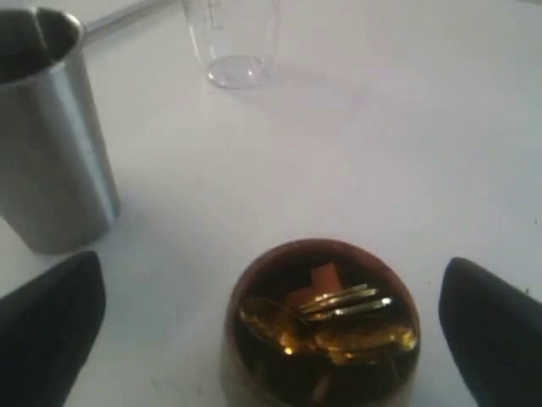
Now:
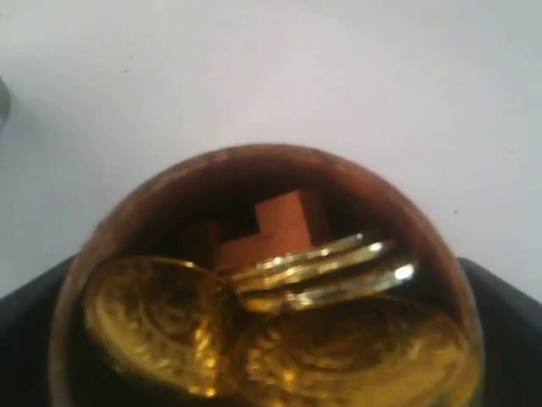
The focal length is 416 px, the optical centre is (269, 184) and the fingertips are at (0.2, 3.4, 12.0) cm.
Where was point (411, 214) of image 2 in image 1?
[390, 275]
